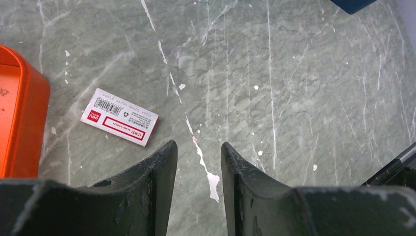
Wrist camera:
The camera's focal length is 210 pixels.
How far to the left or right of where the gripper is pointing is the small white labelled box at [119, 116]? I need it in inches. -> 3.4 in left
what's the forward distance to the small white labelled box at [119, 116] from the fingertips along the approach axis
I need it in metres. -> Approx. 0.060 m
